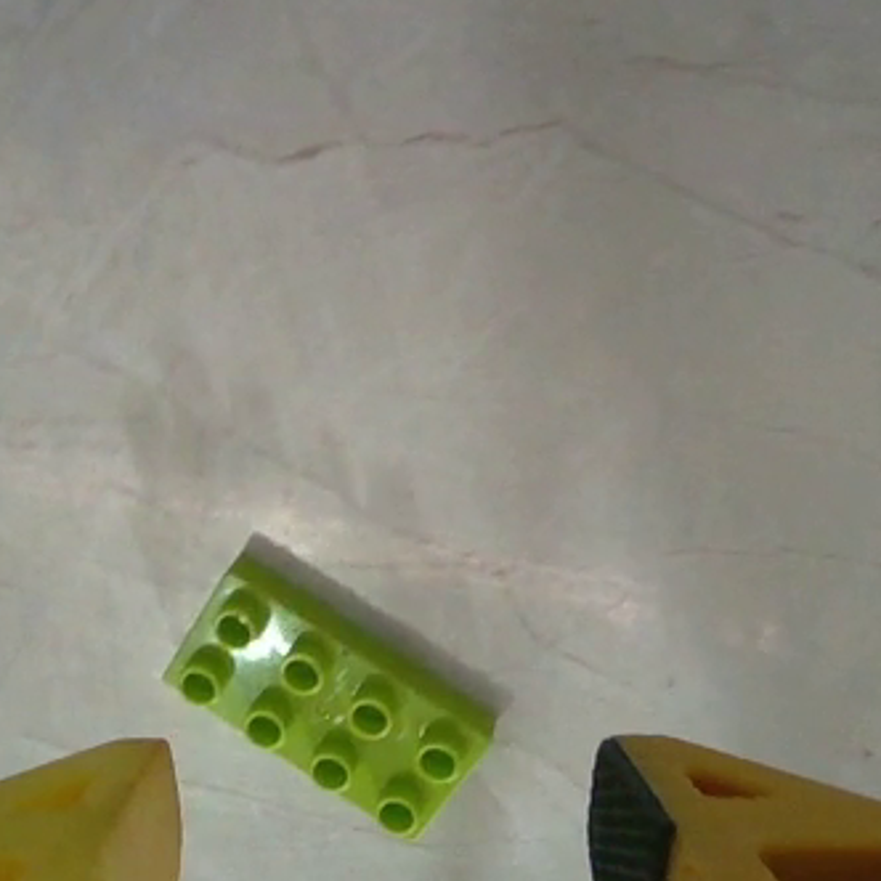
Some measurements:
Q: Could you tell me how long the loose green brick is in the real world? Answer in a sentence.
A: I'd put the loose green brick at 62 millimeters.
